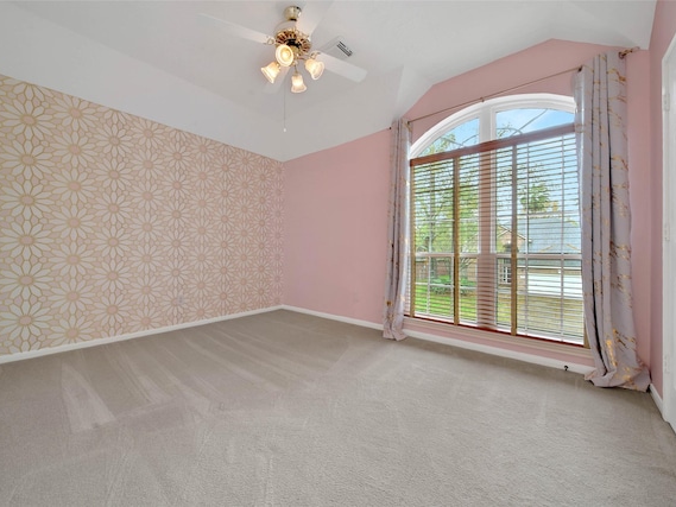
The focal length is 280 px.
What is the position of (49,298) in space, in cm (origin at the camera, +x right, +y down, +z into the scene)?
(-274, 43, 250)

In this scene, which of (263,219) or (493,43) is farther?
(263,219)

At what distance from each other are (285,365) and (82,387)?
148 cm

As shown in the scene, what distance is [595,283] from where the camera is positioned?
2197 millimetres

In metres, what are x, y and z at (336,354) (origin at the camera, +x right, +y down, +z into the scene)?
(-0.02, 0.99, 2.71)

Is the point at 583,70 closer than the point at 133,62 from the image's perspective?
Yes

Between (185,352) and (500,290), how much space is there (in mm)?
3160

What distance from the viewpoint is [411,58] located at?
109 inches

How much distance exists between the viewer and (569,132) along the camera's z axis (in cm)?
243

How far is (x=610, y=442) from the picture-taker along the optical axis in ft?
4.98

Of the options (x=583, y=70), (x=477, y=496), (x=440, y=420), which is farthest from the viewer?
(x=583, y=70)

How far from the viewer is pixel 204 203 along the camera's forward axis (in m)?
3.63

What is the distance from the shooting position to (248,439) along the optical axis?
4.74ft

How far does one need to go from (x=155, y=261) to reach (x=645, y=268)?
181 inches

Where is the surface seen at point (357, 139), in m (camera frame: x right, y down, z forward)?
(0.24, -1.55, 3.76)

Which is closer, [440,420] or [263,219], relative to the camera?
[440,420]

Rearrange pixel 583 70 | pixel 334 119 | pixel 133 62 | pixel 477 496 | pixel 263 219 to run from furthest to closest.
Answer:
pixel 263 219 > pixel 334 119 > pixel 133 62 > pixel 583 70 > pixel 477 496

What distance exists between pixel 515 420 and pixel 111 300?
3.74 m

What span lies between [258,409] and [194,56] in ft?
10.6

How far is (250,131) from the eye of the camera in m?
3.93

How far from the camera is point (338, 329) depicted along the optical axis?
355 centimetres

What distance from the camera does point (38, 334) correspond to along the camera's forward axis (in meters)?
2.45

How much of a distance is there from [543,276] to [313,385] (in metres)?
2.24
